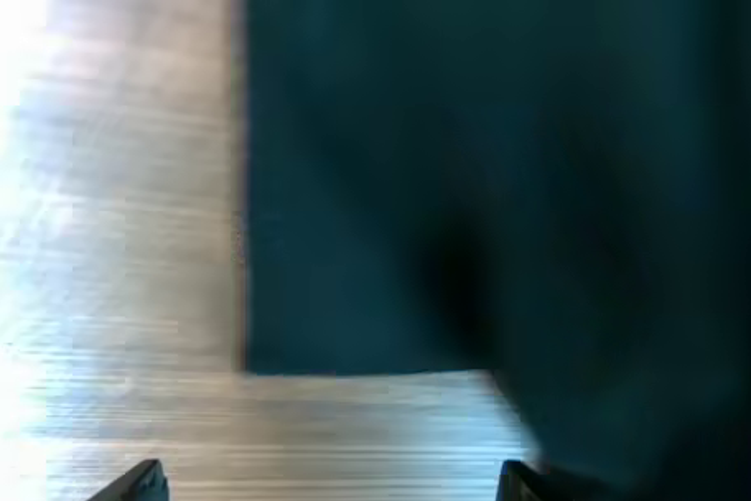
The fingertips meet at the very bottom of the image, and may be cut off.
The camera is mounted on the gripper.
**Question:** Along the gripper's pointing direction, would the cloth seen at (550,216) lie beyond a 100 mm advance?
A. Yes B. No
**Answer:** B.

**Question:** How far sideways must you move the gripper to be aligned with the cloth seen at (550,216)?
A. 61 mm left B. 61 mm right
**Answer:** B.

**Question:** vertical offset, wrist-cam image, gripper line to the cloth seen at (550,216)
A. 27 mm up B. 27 mm down
**Answer:** A.

